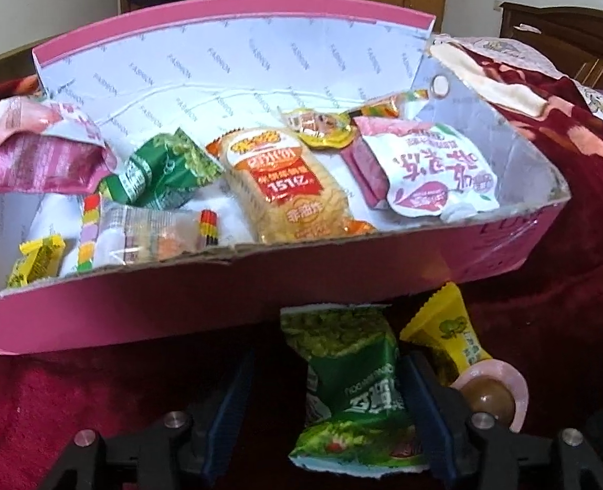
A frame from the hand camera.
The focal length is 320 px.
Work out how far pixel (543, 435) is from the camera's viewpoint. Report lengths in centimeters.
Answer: Around 8.3 centimeters.
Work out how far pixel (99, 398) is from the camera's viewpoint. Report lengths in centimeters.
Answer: Around 9.9 centimeters.
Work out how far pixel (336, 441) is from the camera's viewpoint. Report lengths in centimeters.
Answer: Around 8.1 centimeters.
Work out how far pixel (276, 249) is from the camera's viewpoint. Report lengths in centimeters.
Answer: Around 7.9 centimeters.
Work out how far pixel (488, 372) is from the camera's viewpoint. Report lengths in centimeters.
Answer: Around 9.8 centimeters.
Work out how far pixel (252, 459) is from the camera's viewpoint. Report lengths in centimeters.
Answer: Around 9.0 centimeters.
